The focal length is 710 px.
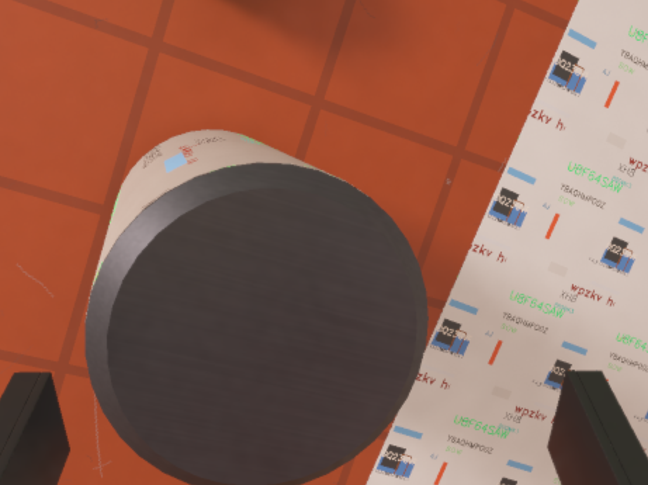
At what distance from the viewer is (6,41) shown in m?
0.220

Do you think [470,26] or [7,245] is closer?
[7,245]

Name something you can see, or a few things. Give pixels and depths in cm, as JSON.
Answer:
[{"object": "can", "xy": [250, 315], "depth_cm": 12.9}]

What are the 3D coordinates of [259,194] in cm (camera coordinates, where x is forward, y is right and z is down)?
(12.5, -1.1, -0.8)

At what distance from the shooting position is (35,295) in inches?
9.34

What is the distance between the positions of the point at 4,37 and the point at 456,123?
0.154 meters

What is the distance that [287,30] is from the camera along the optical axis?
0.239 metres

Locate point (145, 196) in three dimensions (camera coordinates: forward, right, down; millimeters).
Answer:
(139, -35, -9)

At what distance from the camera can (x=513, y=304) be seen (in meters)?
0.282

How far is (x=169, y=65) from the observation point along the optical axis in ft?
0.763

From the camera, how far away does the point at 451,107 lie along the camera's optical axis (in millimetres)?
259

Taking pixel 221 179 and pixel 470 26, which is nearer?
pixel 221 179

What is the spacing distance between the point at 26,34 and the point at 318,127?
0.322 ft

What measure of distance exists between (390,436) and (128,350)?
0.177 meters

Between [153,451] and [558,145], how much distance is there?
0.202m

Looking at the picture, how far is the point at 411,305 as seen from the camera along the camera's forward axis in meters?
0.136

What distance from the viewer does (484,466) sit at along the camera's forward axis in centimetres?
29.4

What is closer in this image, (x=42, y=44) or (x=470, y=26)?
(x=42, y=44)
